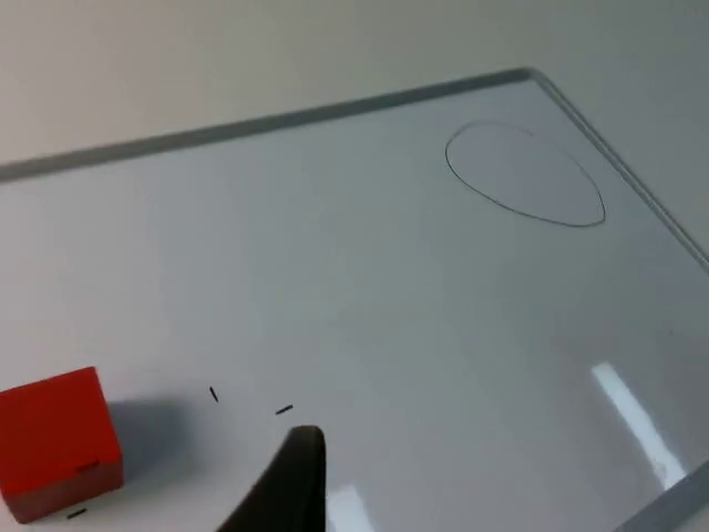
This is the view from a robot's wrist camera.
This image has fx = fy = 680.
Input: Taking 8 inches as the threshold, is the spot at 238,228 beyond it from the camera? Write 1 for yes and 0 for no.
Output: 1
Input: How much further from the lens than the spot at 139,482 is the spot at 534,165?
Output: about 10.2 inches
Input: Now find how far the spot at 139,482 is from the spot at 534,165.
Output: about 16.9 inches
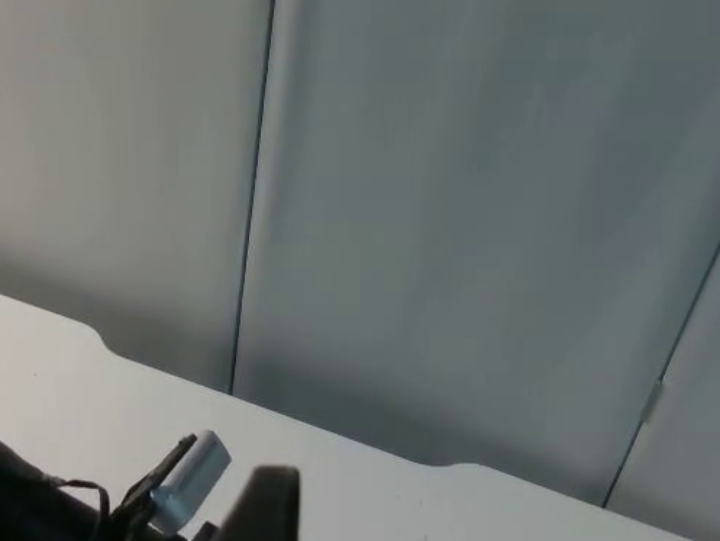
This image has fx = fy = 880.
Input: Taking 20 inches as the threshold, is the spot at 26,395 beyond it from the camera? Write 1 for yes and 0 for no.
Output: 1
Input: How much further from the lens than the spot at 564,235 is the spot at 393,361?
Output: about 4.8 inches
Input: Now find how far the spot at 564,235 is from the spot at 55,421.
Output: about 18.8 inches
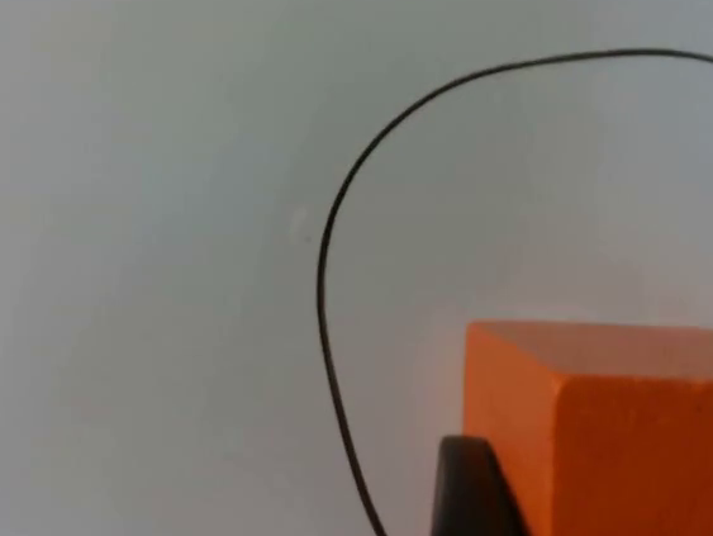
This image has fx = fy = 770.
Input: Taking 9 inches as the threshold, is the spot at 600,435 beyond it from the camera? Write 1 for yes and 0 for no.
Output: 0
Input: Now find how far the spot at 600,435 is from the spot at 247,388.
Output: about 2.7 inches
